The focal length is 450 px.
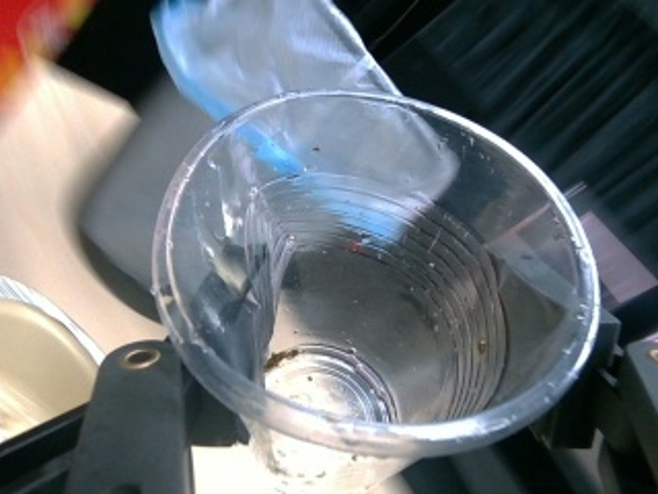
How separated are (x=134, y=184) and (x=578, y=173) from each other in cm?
155.5

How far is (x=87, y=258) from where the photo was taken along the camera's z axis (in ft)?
1.21

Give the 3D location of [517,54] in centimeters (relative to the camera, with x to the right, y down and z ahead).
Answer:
(67.8, -69.4, 159.4)

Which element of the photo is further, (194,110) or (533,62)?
(533,62)

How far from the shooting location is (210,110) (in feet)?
1.04

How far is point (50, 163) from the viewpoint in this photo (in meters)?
0.41

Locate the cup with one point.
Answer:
(383, 287)

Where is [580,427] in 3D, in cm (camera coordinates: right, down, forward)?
(4.4, 3.2, 7.7)

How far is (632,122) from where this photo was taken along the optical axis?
145.0 cm

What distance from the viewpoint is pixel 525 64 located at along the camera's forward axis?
1.58 meters

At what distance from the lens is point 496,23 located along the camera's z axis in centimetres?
161.8

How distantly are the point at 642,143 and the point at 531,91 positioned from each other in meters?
0.40

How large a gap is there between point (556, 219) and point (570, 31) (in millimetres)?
1797

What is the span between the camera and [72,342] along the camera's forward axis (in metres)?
0.16

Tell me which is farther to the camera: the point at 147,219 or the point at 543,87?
the point at 543,87

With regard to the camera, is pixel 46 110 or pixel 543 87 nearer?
pixel 46 110

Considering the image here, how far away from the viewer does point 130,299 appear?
0.37m

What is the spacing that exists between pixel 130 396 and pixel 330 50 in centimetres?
27.0
